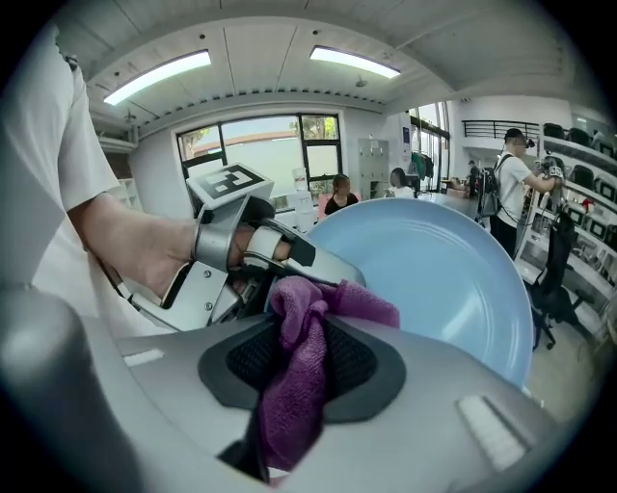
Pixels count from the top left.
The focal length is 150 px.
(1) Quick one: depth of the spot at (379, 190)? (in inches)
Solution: About 125.5 in.
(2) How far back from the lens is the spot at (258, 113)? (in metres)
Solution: It's about 2.378 m away.
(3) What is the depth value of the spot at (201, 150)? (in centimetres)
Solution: Roughly 244.9 cm from the viewpoint.
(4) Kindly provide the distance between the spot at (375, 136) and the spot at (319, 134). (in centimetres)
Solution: Estimated: 151.2 cm.
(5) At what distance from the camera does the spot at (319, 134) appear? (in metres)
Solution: Its depth is about 3.011 m.
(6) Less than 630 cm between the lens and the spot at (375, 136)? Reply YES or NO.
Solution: YES
